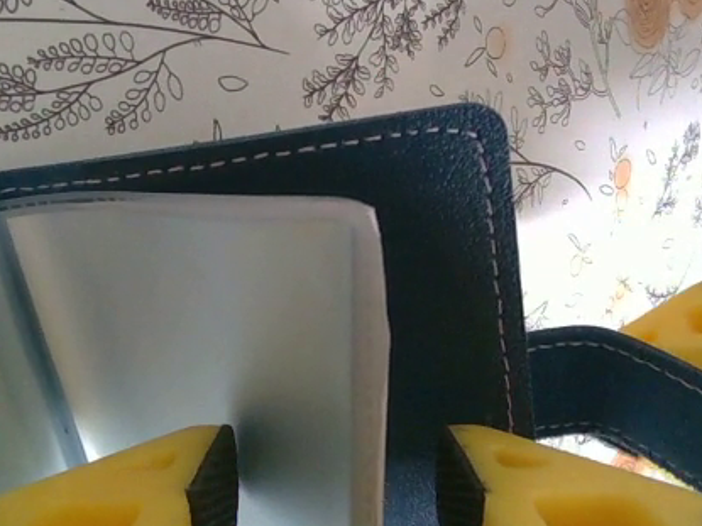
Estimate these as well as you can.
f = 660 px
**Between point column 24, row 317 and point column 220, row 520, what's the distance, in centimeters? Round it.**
5 cm

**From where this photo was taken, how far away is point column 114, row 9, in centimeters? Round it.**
11 cm

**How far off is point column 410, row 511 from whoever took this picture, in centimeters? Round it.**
11 cm

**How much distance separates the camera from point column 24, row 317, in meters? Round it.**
0.11 m

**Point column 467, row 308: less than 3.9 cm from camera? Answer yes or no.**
no

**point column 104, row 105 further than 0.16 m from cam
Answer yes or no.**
no

